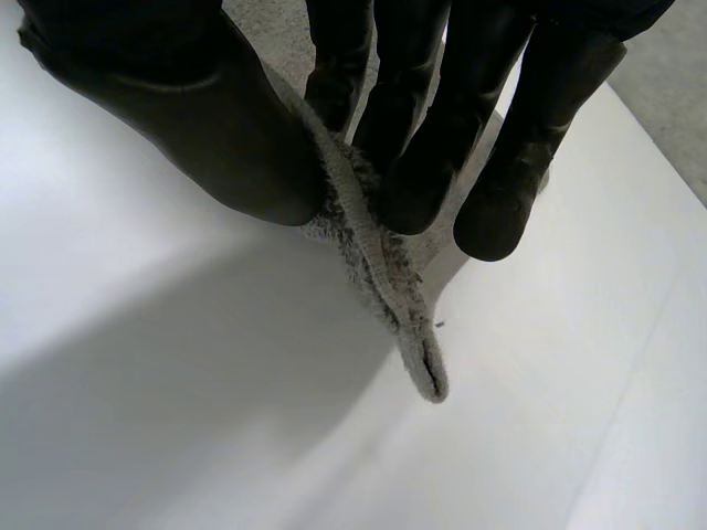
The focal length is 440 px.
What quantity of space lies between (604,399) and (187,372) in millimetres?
295

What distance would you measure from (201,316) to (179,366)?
0.023 metres

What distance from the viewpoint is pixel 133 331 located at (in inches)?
7.11

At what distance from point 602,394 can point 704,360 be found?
0.630 feet

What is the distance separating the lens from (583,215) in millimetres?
420

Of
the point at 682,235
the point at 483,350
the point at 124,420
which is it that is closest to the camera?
the point at 124,420

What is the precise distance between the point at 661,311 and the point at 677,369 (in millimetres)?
57

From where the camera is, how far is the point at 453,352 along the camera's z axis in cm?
26.5

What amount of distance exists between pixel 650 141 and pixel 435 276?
0.538m

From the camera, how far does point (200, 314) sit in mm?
195

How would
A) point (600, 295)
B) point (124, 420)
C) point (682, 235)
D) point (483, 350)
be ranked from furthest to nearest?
point (682, 235) > point (600, 295) > point (483, 350) > point (124, 420)

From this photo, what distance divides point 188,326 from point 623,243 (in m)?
0.432

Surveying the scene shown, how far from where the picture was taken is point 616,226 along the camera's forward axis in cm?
44.9

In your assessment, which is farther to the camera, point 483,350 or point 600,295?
point 600,295

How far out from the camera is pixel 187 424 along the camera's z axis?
0.587ft

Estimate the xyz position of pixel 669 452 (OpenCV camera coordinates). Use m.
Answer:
(0.246, 0.147, 0.331)

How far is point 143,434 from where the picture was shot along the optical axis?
0.170 m

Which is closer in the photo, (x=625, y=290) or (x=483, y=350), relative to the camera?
(x=483, y=350)

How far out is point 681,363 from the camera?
397mm

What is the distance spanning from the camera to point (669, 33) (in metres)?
0.565

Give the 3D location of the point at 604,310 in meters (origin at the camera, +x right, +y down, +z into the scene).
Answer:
(0.216, 0.042, 0.366)

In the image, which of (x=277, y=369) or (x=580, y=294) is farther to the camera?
(x=580, y=294)

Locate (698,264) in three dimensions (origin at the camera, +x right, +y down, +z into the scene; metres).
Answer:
(0.420, 0.004, 0.518)
